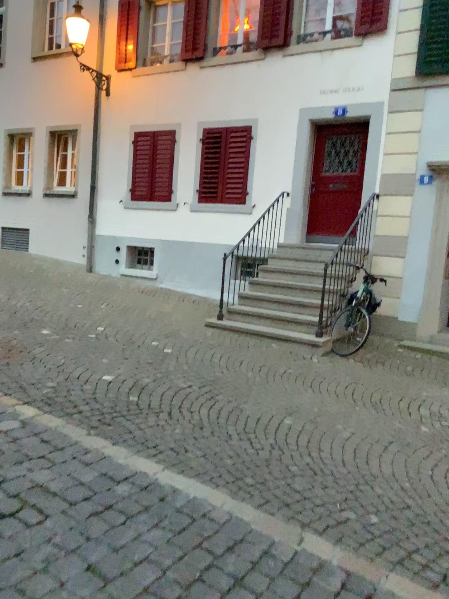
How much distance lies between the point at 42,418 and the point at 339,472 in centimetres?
202

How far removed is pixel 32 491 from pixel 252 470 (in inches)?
52.0

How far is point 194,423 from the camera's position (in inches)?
146

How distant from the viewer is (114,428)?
3.41 m

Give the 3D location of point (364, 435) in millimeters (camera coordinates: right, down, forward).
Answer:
(1125, 1133, 3951)

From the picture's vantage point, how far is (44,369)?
14.4ft

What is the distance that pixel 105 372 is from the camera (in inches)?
180

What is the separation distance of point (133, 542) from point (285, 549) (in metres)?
0.72

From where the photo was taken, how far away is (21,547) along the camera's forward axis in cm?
202

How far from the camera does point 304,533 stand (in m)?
2.52

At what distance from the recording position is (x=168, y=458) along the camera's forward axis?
3.09 metres

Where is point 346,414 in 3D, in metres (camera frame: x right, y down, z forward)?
(1.08, 1.07, 4.38)

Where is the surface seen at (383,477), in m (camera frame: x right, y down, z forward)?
(1.06, 1.22, 3.27)

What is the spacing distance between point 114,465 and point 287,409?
1858 mm

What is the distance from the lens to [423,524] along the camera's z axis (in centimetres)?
278

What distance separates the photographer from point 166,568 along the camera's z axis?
6.70ft
